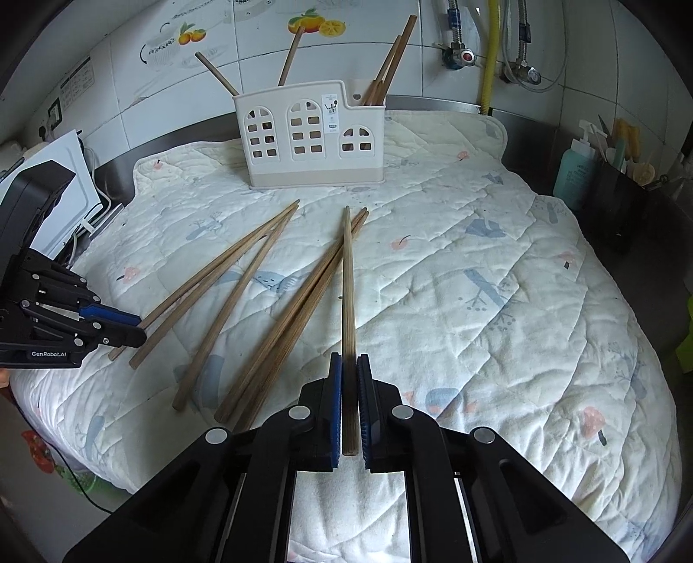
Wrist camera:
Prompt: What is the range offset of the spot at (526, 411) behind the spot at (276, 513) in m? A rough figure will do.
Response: 0.07

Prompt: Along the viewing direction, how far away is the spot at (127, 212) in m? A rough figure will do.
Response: 0.38

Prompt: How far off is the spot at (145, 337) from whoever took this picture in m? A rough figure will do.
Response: 0.17

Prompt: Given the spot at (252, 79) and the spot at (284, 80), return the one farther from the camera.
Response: spot at (252, 79)

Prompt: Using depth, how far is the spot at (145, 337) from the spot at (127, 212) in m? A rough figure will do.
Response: 0.39

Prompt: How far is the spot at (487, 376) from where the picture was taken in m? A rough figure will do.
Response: 0.14

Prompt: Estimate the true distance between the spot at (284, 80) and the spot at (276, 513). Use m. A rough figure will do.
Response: 0.36

